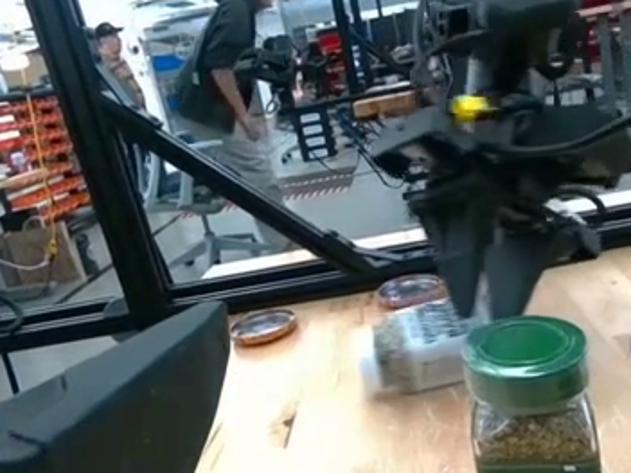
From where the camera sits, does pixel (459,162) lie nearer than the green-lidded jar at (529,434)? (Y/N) N
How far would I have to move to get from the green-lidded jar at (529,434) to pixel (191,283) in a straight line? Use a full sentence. Taking depth into account, the green-lidded jar at (529,434) and pixel (191,283) are 20.5 inches apart.
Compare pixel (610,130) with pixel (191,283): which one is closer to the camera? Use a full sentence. Depth-wise, of pixel (610,130) and pixel (191,283), the nearer is pixel (610,130).
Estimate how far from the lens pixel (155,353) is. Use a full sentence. The distance between the camera and pixel (155,353) comes out to 3.3 inches.
